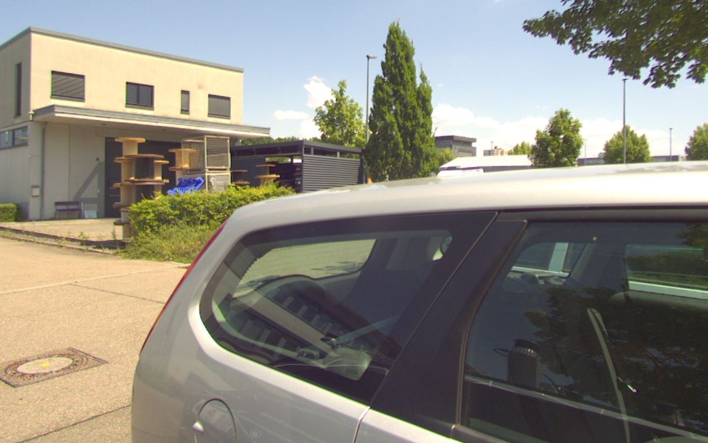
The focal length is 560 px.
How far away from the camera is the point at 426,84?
2665cm

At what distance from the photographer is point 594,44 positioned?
10.4 meters

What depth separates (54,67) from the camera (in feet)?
86.2

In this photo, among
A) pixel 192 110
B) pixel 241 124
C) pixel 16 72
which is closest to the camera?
pixel 16 72

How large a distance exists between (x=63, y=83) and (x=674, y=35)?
26893 millimetres

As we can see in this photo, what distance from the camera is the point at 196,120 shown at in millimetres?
32257

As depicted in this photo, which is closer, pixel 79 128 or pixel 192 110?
pixel 79 128

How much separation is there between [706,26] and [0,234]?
22.6m

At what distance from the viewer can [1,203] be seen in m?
28.6

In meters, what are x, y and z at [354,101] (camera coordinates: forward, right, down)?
(35.37, -0.03, -7.50)

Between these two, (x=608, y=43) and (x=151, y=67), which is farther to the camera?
(x=151, y=67)

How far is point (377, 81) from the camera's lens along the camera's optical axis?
2712 centimetres

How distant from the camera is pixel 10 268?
10970mm

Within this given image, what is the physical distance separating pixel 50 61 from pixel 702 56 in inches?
1065

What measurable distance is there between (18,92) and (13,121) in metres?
1.44

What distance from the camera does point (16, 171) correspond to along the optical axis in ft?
88.5

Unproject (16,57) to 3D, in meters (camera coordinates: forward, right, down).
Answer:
(26.88, -17.19, -8.12)

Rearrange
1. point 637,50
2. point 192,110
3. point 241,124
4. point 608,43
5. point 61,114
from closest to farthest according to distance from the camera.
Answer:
point 637,50, point 608,43, point 61,114, point 192,110, point 241,124

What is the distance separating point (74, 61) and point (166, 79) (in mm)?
5100

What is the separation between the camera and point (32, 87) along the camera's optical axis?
25618 mm

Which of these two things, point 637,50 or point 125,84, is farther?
point 125,84

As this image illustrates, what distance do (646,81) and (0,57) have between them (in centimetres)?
3159

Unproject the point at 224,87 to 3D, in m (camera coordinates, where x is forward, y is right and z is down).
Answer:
(33.64, -8.06, -8.09)
